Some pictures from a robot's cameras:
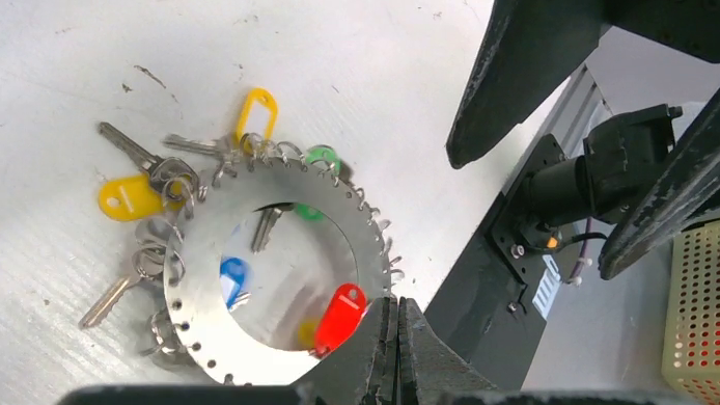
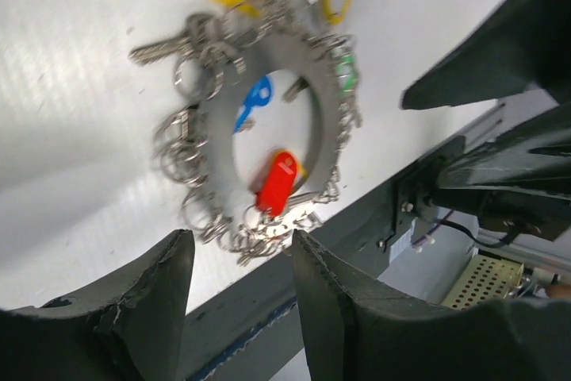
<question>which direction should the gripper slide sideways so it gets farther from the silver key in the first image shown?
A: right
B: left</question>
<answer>A</answer>
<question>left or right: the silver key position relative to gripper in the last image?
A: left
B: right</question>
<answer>A</answer>
